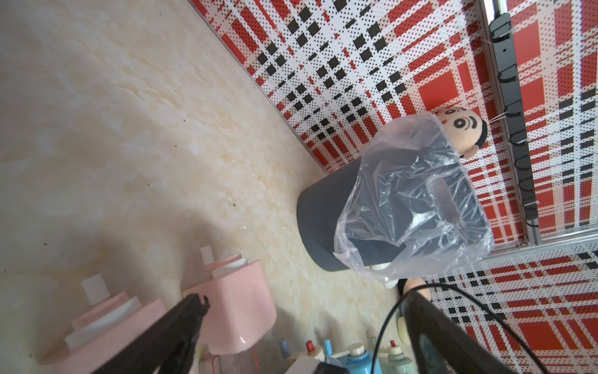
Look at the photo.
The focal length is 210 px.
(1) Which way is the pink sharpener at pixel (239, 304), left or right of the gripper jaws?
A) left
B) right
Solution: A
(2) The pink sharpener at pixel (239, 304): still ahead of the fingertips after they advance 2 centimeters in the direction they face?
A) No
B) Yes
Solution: B
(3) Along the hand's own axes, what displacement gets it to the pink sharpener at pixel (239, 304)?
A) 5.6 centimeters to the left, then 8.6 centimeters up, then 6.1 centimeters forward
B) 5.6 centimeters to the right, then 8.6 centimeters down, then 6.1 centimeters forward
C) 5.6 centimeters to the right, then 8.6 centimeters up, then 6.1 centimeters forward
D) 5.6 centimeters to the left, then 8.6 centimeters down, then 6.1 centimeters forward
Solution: D
